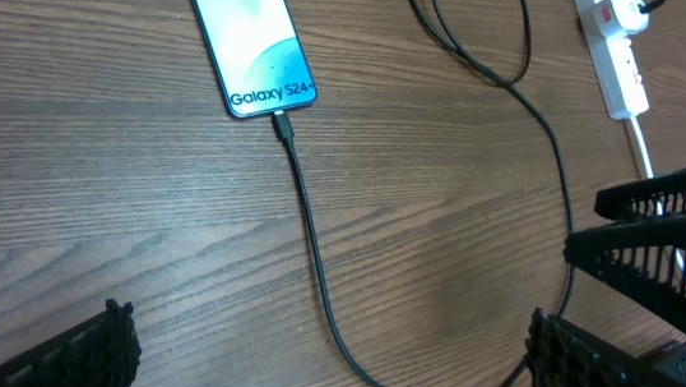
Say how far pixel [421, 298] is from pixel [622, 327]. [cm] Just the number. 28.5
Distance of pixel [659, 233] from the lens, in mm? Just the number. 185
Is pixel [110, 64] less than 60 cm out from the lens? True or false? true
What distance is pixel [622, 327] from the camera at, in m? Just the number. 0.477
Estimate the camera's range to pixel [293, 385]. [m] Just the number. 0.295
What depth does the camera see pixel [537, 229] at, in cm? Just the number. 44.2
